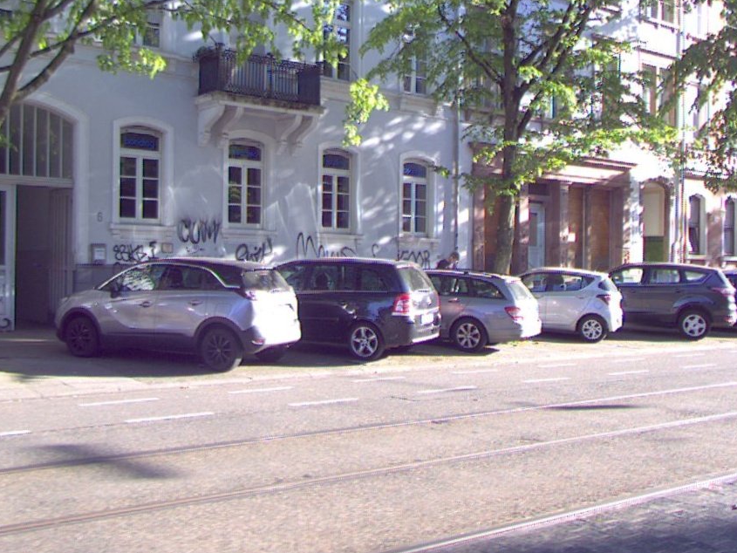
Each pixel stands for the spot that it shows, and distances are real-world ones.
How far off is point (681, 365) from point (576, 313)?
4.91 m

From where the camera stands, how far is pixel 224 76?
18.6 m

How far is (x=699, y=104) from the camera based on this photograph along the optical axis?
105ft

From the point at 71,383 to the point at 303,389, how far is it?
2.97 metres

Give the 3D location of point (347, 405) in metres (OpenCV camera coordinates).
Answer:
(-0.25, 1.37, 9.51)

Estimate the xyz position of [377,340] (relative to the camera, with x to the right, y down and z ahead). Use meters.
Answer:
(0.13, 1.02, 14.32)

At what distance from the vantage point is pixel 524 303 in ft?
53.8

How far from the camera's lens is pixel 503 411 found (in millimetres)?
9118

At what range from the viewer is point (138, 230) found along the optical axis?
1802 centimetres

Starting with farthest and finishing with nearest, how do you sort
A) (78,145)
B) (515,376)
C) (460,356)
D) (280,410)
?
1. (78,145)
2. (460,356)
3. (515,376)
4. (280,410)

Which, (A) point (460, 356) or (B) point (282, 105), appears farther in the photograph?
(B) point (282, 105)

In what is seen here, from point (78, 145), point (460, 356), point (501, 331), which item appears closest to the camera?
point (460, 356)

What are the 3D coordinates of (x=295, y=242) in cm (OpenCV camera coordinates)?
(-179, -79, 2062)

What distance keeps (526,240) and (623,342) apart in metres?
8.93

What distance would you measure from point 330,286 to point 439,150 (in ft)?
33.0

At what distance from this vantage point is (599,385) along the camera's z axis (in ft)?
38.0

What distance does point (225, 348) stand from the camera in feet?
41.0

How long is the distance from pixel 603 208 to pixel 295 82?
13.0 meters

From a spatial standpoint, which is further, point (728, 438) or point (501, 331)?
point (501, 331)

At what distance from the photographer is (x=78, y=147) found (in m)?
17.1

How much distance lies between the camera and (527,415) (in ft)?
29.5

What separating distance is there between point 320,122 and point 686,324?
978 centimetres

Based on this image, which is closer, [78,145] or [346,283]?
[346,283]
